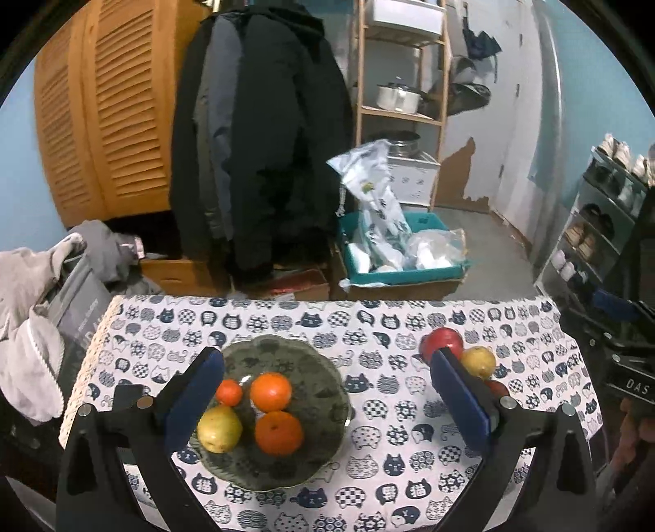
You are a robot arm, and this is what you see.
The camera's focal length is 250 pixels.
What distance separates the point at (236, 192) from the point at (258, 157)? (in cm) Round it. Just about 10 cm.
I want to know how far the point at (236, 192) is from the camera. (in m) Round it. It's 0.53 m away.
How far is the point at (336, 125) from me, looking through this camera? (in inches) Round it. About 23 in from the camera.
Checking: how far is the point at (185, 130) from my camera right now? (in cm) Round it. Roughly 47 cm from the viewpoint.
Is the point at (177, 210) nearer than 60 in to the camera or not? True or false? true
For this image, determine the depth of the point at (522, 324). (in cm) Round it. Depth: 45 cm.
